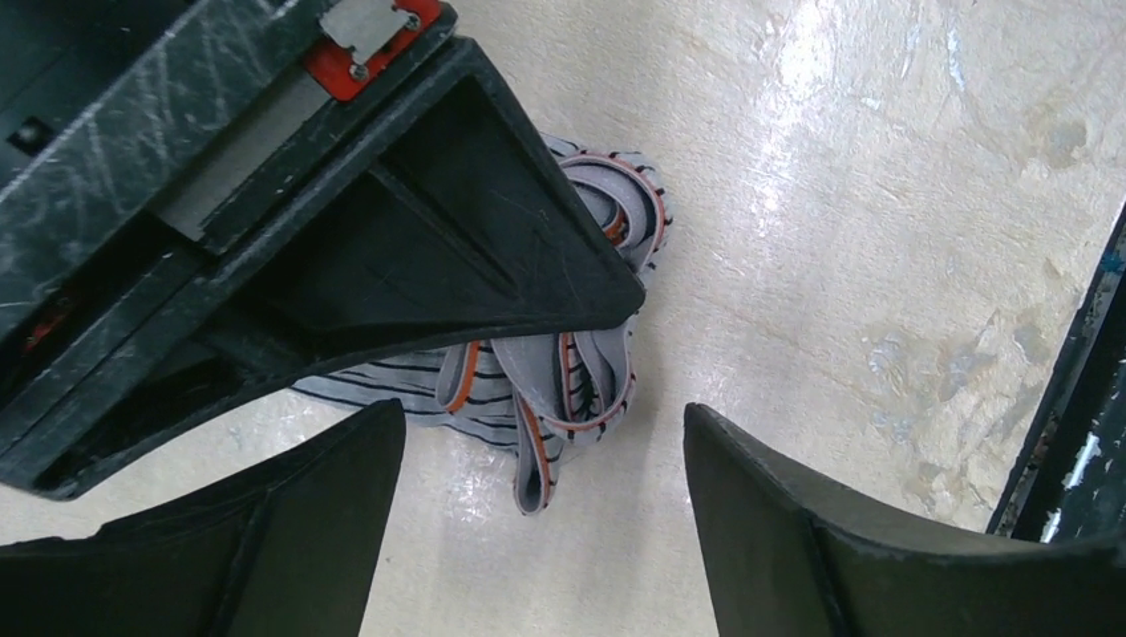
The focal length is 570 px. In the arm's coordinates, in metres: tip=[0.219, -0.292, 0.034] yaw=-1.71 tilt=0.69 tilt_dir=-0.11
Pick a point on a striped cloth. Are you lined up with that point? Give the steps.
Striped cloth: at (533, 392)
Spot straight below the gripper: (542, 414)
Error right in the image ≈ -0.002 m
Error up in the image ≈ 0.007 m
Image right, in the arm's axes = (cos(yaw), sin(yaw)) = (cos(-1.71), sin(-1.71)) = (-0.139, -0.990)
Image up, in the arm's axes = (-sin(yaw), cos(yaw)) = (0.990, -0.139)
Move = error right × image right + error up × image up = -0.002 × (-0.139, -0.990) + 0.007 × (0.990, -0.139) = (0.007, 0.001) m
Target = tip + move = (0.219, -0.292) + (0.007, 0.001) = (0.226, -0.291) m
Distance to move = √(0.007² + 0.001²) = 0.007 m
Lined up (within 0.02 m)? 0.007 < 0.02, so yes
